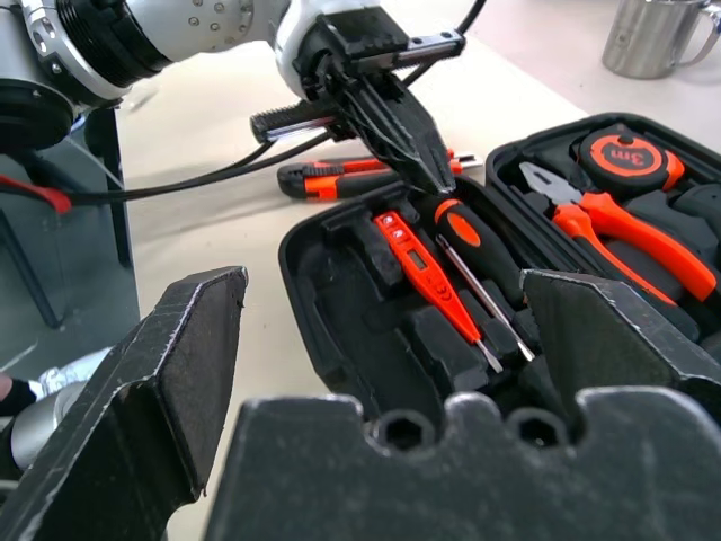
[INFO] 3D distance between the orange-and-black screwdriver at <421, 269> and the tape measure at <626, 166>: 16 cm.
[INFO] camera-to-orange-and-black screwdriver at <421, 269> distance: 26 cm.
